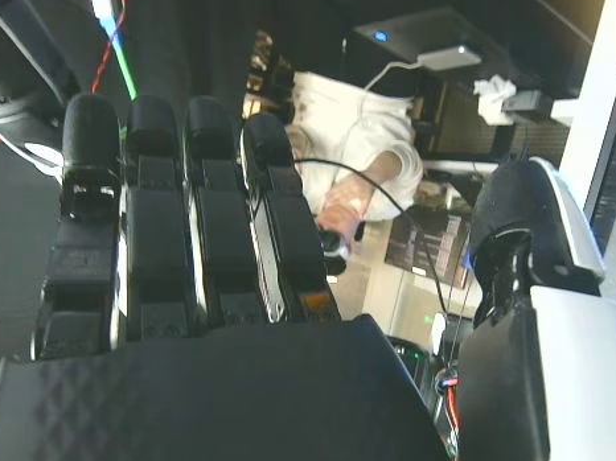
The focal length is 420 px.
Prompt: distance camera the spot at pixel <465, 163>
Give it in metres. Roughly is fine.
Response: About 1.49 metres

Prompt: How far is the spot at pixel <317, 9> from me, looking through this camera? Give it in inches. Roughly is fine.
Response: About 44 inches

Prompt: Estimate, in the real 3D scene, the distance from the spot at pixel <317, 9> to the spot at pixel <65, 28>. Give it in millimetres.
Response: About 652 millimetres

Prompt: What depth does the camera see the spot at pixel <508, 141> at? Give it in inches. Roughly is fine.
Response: About 55 inches

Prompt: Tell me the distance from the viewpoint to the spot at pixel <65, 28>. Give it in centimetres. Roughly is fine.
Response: About 66 centimetres

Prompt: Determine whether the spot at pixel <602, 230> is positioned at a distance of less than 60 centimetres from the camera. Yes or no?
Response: Yes

